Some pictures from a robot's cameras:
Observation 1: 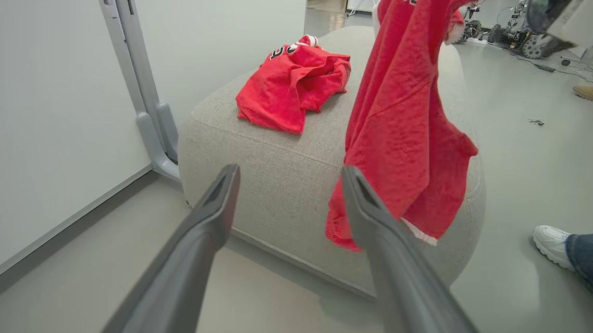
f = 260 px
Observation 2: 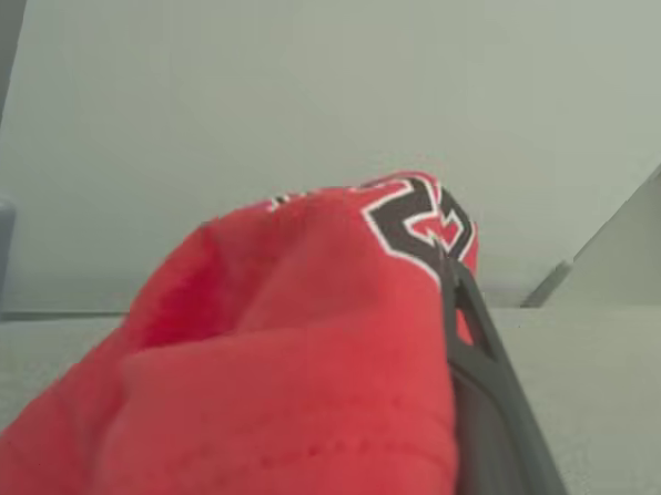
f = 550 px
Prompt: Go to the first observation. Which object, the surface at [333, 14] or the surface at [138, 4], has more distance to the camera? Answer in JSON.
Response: {"result": "surface at [333, 14]"}

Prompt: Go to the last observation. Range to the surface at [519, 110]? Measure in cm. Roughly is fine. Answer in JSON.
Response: {"result_cm": 70}

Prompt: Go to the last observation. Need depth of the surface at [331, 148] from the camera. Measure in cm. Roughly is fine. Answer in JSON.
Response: {"result_cm": 64}

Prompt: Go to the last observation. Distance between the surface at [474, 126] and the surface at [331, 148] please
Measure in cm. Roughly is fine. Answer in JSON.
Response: {"result_cm": 20}

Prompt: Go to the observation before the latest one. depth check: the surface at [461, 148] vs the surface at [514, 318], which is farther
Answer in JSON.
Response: {"result": "surface at [514, 318]"}

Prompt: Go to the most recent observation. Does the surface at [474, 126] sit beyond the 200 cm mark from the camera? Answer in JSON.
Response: {"result": false}

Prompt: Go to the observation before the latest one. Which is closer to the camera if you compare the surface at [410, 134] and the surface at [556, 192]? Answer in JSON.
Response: {"result": "surface at [410, 134]"}

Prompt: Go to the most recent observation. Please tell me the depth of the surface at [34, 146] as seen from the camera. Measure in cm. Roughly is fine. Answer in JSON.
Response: {"result_cm": 52}

